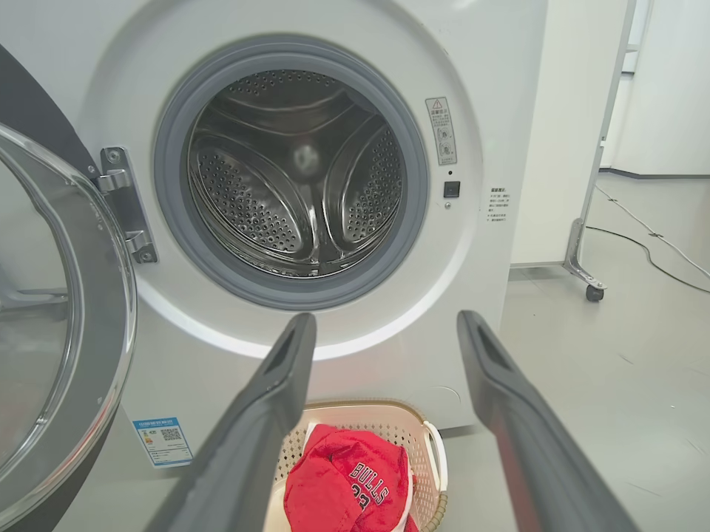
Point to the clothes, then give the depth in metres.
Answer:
(345,483), 0.436 metres

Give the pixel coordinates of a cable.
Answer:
(707, 277)

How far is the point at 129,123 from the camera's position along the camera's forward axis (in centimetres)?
40.4

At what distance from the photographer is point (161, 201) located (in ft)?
1.45

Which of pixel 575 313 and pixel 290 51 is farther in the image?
pixel 575 313

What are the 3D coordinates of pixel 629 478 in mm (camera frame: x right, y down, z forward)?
(457, 354, 538)

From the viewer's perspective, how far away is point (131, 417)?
20.83 inches

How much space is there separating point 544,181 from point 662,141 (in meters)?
2.59

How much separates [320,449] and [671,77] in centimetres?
363.1

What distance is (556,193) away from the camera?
3.733 feet

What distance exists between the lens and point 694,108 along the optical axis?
2639mm

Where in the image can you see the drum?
(290, 170)

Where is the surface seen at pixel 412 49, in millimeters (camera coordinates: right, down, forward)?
(63, -236, 396)

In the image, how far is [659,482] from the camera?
0.53 meters

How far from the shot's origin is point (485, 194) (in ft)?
1.50

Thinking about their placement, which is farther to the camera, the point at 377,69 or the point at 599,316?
the point at 599,316

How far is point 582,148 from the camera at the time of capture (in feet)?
3.54

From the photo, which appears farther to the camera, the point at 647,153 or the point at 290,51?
the point at 647,153

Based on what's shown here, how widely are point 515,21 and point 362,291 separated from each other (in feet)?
1.20

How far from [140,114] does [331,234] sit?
0.827 feet
